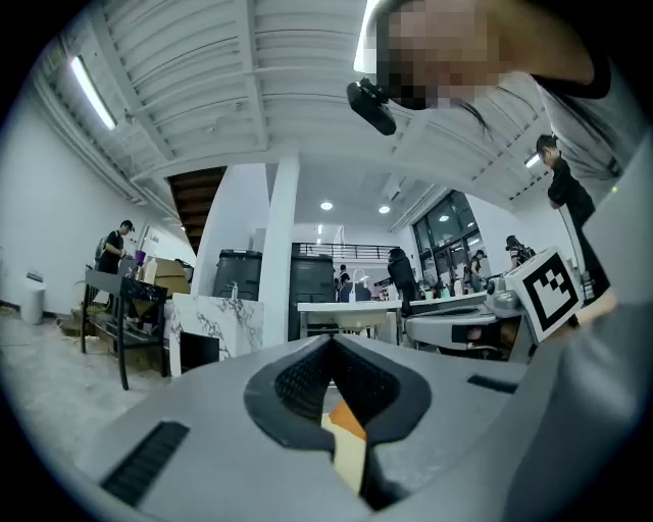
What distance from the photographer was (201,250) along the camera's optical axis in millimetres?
1403

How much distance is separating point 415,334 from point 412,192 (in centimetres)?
699.8

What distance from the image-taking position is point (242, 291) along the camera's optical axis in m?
1.390

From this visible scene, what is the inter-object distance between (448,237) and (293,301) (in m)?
6.354

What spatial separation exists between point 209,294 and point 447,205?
753.8 centimetres

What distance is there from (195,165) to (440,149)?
373.0 centimetres

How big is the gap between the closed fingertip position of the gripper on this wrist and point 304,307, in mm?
842

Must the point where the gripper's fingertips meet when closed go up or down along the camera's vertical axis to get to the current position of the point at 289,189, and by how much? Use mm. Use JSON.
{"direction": "up", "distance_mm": 766}

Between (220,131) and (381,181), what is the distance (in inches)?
204.24

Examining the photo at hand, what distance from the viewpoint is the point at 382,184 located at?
5.275 meters

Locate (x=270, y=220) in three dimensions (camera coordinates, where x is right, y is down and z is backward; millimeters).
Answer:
(-507, -345, -1345)

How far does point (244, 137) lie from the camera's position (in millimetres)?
1650

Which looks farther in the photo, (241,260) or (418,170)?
(418,170)

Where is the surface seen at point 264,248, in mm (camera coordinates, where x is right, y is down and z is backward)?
(-524, -85, -1259)

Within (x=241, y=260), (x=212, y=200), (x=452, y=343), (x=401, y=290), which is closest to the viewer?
(x=452, y=343)

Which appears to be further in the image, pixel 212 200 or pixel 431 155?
pixel 212 200

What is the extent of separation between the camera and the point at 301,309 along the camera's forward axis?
899 mm

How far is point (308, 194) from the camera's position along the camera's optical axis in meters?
5.789

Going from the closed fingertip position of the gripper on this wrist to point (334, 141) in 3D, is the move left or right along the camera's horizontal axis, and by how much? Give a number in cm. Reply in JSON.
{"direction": "right", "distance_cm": 10.5}

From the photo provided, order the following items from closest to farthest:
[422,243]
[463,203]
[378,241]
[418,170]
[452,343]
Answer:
[452,343] → [418,170] → [463,203] → [422,243] → [378,241]

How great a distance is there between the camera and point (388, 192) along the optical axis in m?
5.655

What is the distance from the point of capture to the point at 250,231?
2716 mm

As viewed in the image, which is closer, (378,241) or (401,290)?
(401,290)

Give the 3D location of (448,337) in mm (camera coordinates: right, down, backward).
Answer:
(121, 79, -117)

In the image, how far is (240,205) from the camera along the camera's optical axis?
86.31 inches

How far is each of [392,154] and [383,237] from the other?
6023 mm

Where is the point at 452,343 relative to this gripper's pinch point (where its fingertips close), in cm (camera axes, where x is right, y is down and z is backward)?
(11.3, 2.8, -0.1)
